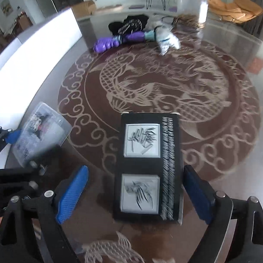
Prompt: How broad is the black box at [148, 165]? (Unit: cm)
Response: 5.6 centimeters wide.

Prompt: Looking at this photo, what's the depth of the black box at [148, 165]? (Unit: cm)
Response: 10.4 centimeters.

